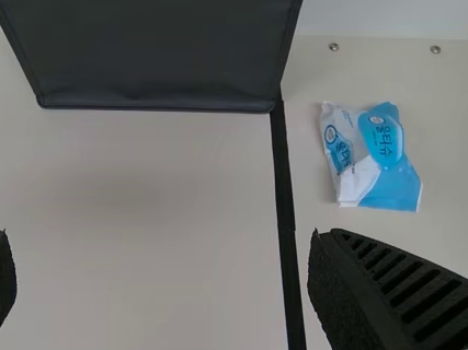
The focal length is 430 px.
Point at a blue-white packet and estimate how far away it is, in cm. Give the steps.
Position in the image: (373, 174)
Endpoints: (330, 167), (404, 148)
Apparent span = sqrt((404 - 330)^2 + (167 - 148)^2) = 76 px
True span ≈ 7.9 cm
Depth = focal length * true span / apparent span = 430 * 7.9 / 76 = 44.7 cm
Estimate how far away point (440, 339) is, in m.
0.073
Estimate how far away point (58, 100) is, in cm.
53.0
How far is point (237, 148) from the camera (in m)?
0.517
